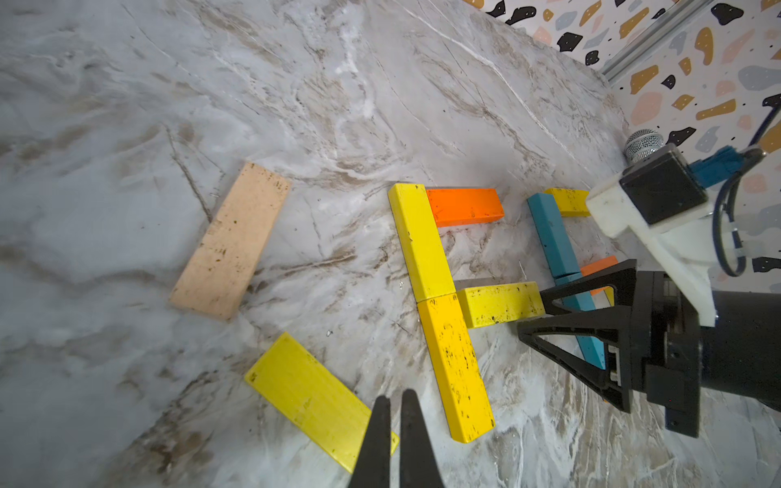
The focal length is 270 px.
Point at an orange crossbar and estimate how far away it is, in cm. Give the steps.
Pixel: (459, 205)
Edge pixels: (464, 188), (467, 224)
Size in the image = sqrt((467 - 464)**2 + (224 - 188)**2) = 36 px
Actual size ~ 3.3 cm
Depth = focal length * actual size / size in the image = 270 * 3.3 / 36 = 24.8 cm
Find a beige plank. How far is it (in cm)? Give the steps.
Pixel: (212, 283)
Edge pixels: (198, 311), (273, 173)
Size in the image = sqrt((273 - 198)**2 + (311 - 173)**2) = 157 px
Actual size ~ 8.6 cm
Depth = focal length * actual size / size in the image = 270 * 8.6 / 157 = 14.8 cm
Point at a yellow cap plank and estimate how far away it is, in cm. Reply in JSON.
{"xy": [497, 303], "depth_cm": 22.6}
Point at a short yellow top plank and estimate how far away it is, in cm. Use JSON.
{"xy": [294, 382], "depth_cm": 14.6}
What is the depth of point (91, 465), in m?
0.113
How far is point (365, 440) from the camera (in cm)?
7.4
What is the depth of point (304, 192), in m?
0.195
